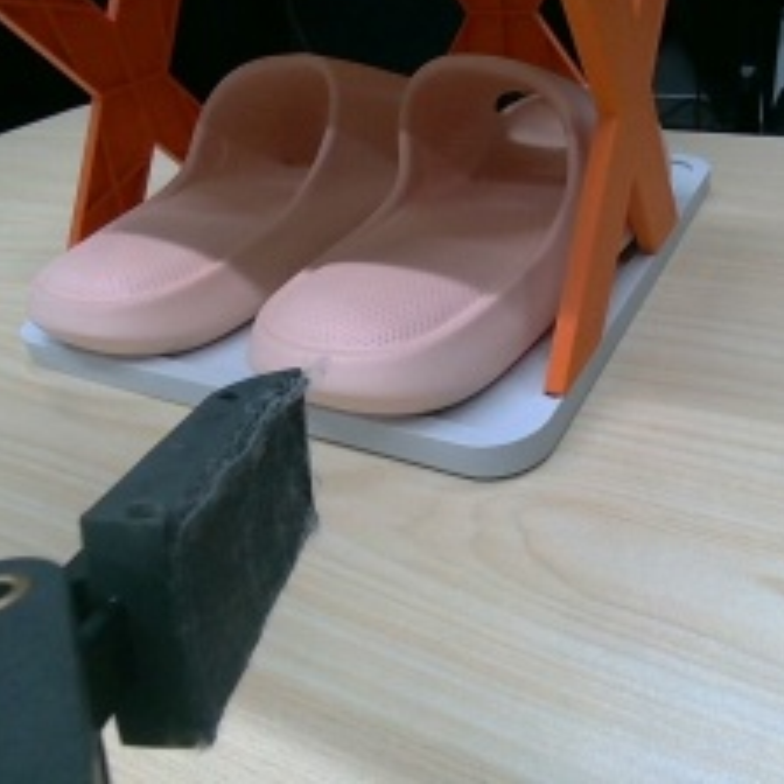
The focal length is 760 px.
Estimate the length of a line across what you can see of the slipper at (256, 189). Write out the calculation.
True size ≈ 16.8 cm
Edges: (103, 352), (372, 67)
Size in the image = √((372 − 103)² + (352 − 67)²) = 392 px
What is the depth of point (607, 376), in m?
0.274
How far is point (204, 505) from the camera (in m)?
0.070
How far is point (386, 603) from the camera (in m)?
0.198
